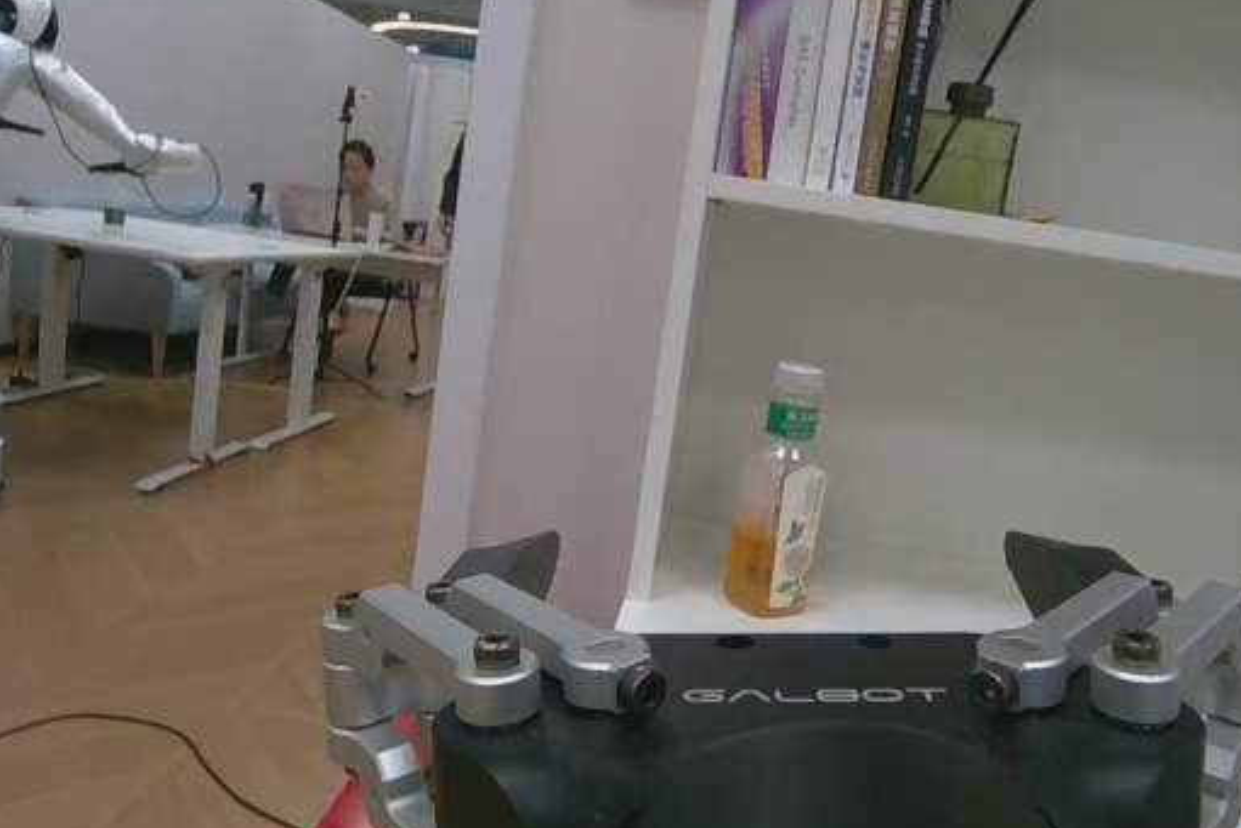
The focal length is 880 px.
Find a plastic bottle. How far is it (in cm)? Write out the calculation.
Position in the image: (783, 489)
Opposite edges: (760, 616), (803, 364)
Apparent size = √((803 − 760)² + (616 − 364)²) = 256 px
True size ≈ 19.4 cm
Distance = focal length × true size ÷ apparent size = 880 × 19.4 ÷ 256 = 66.7 cm
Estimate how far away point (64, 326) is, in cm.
316.8
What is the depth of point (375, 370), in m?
4.364
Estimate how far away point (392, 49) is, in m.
4.910
